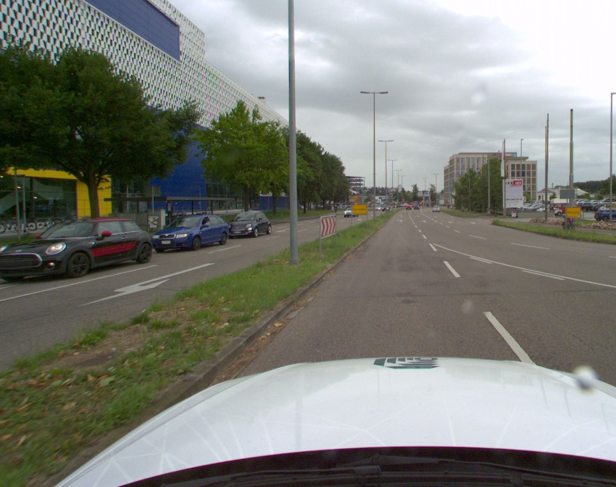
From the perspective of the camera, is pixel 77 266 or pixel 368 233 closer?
pixel 77 266

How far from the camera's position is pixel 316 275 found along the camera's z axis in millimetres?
8858

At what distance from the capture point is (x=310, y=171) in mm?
62276

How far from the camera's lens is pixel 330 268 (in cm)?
983

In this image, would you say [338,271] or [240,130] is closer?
[338,271]

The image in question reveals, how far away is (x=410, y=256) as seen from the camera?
41.8ft

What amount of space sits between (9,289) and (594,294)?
39.8ft

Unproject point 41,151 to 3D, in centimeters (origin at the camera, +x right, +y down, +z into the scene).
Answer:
(-1206, -442, 2168)

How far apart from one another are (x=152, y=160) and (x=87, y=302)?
811 inches

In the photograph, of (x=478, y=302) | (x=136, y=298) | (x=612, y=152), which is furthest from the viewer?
(x=612, y=152)

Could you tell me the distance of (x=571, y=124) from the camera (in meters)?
27.7

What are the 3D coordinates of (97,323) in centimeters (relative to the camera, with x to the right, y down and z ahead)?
(-241, 92, 555)

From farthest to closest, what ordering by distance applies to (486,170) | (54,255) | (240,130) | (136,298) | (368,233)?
1. (486,170)
2. (240,130)
3. (368,233)
4. (54,255)
5. (136,298)

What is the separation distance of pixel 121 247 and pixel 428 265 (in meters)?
8.71

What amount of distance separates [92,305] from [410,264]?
23.4 ft

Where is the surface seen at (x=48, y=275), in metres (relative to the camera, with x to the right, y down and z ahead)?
(-5.68, 0.64, 10.75)

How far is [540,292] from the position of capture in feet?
21.6

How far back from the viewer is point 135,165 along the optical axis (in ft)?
92.8

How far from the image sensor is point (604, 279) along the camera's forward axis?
7.36m

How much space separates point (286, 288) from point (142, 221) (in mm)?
27706

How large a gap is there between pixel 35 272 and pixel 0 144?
49.7 ft

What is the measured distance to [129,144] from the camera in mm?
25004

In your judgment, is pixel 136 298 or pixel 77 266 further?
pixel 77 266
